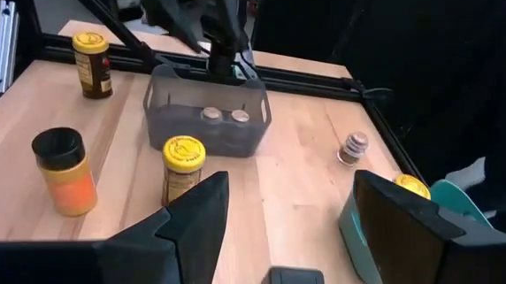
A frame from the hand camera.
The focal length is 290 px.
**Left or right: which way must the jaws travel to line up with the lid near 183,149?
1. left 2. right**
1. left

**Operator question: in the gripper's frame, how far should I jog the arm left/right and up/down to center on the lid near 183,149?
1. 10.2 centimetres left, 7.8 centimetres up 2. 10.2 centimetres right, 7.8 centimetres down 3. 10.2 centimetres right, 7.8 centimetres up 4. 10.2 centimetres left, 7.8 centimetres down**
4. 10.2 centimetres left, 7.8 centimetres down

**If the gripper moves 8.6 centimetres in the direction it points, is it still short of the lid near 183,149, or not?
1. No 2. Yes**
2. Yes

